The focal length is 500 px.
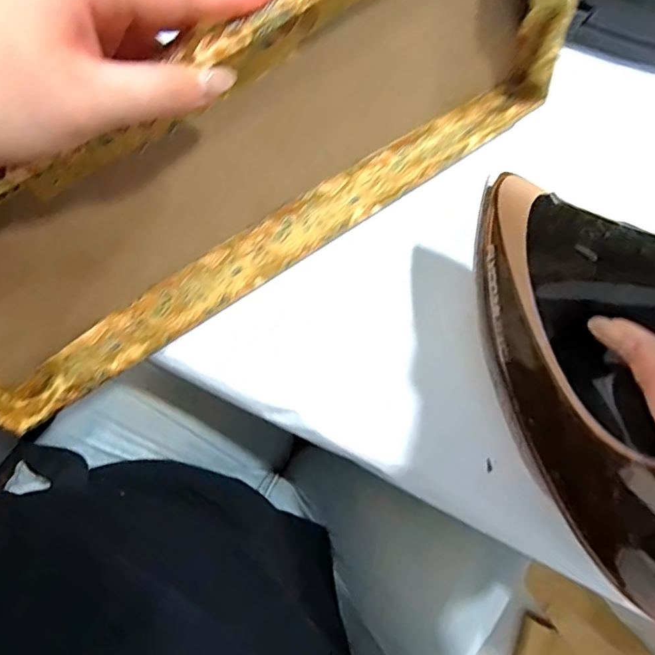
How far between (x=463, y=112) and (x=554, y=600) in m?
1.038

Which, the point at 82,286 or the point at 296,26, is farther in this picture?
the point at 82,286

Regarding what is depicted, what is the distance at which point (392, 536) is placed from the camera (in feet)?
1.649

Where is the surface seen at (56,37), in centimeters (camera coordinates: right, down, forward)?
(-10.0, -10.7, 16.0)

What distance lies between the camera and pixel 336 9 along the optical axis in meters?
0.244

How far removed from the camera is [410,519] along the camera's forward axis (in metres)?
0.504

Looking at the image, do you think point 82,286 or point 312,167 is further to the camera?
point 312,167

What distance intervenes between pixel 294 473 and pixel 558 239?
40.2cm

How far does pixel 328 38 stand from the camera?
0.837 feet

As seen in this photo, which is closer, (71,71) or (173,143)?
(71,71)

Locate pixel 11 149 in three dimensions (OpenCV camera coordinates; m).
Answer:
(-0.123, -0.069, 0.173)

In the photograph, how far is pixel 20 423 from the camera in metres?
0.325

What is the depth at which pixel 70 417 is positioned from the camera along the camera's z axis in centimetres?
48.9

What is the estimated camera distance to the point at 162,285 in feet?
1.067

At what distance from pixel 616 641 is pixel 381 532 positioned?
2.750 ft

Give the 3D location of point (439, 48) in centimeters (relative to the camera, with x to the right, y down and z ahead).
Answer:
(6.7, -17.0, 30.0)

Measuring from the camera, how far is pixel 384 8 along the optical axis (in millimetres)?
259

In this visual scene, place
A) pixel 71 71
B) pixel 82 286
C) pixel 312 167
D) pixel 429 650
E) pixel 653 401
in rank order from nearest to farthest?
pixel 71 71 → pixel 653 401 → pixel 82 286 → pixel 312 167 → pixel 429 650

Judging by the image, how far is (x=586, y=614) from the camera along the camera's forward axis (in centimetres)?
110.6

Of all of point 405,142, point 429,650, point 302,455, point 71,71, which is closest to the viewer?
point 71,71

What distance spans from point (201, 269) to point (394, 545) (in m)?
0.319

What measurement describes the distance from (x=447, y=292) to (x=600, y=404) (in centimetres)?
12.8

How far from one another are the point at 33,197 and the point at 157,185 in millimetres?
66
